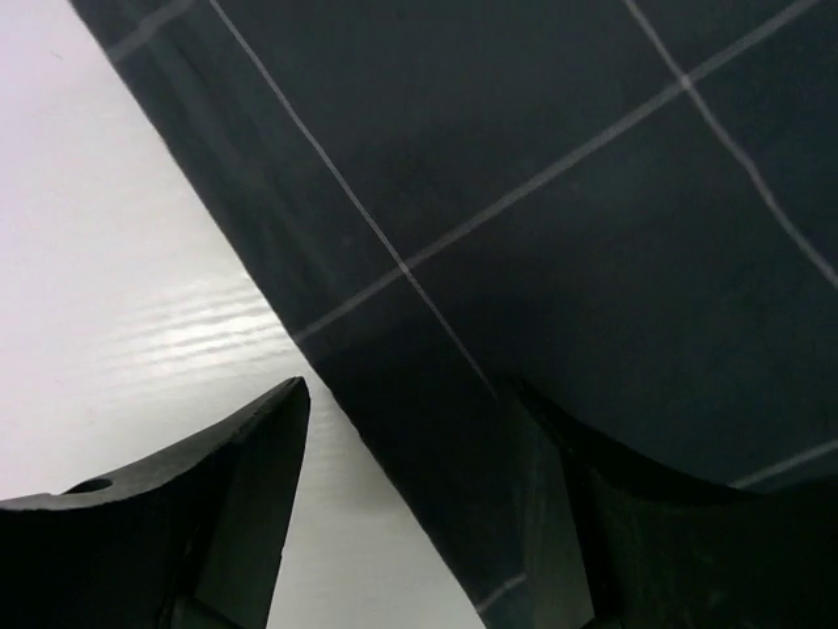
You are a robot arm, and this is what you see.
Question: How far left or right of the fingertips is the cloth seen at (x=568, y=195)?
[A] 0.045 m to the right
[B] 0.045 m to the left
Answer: A

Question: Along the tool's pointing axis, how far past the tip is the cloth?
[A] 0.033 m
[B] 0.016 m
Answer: A

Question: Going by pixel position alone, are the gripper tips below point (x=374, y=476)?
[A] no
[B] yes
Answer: A

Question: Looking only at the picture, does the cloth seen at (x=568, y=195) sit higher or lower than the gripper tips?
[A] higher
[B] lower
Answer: A

